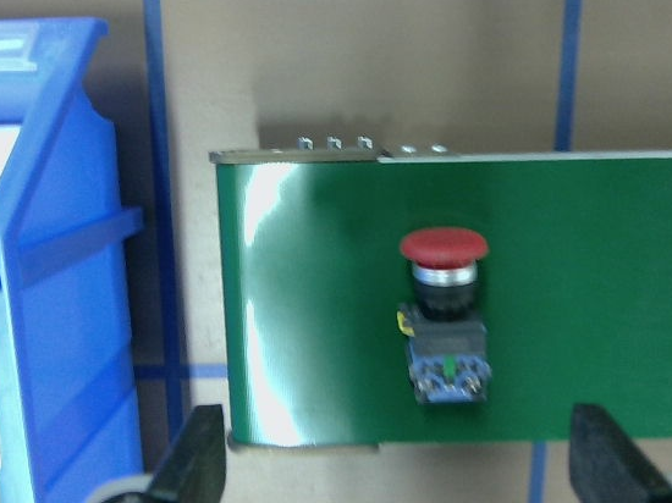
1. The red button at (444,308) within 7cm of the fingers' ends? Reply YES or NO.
NO.
